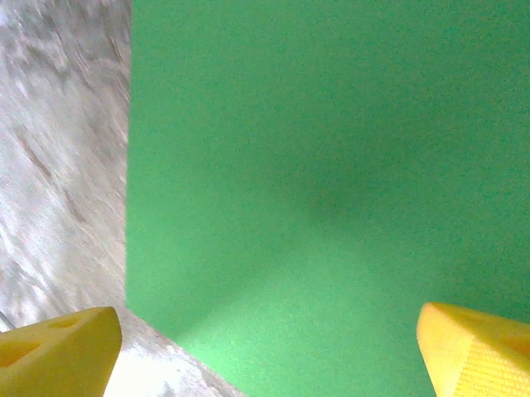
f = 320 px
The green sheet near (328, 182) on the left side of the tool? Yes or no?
no
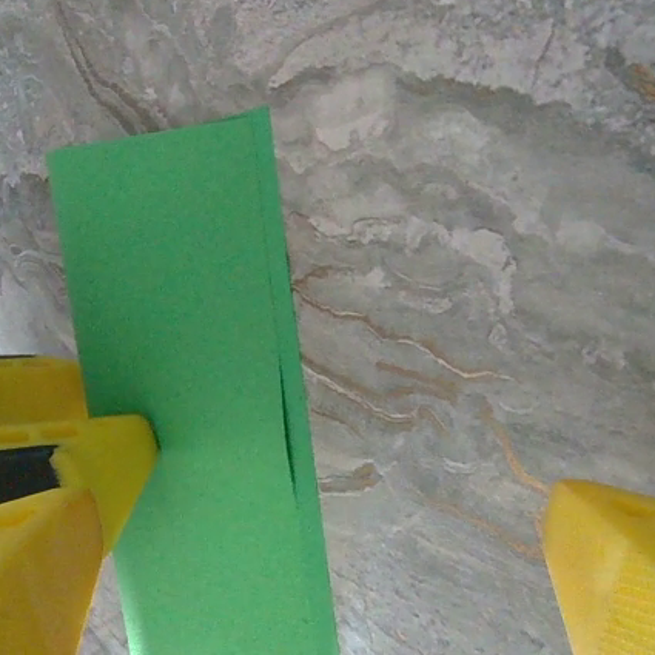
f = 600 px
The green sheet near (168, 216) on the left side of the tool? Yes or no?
yes
